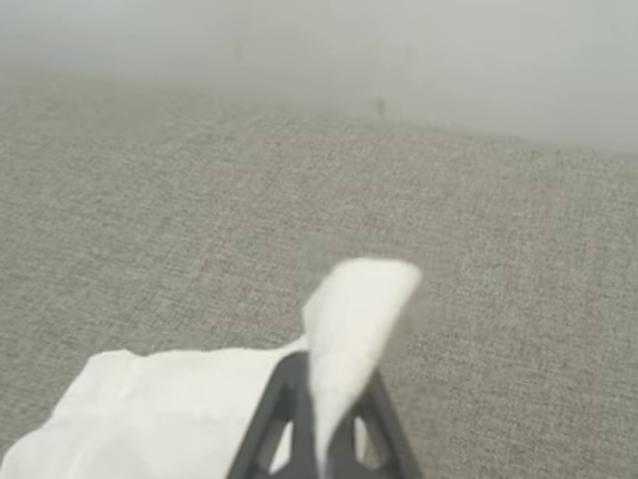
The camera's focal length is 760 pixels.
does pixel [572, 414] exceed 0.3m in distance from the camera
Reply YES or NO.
NO

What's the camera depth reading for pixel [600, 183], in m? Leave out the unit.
0.265

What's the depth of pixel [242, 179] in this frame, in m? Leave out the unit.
0.284

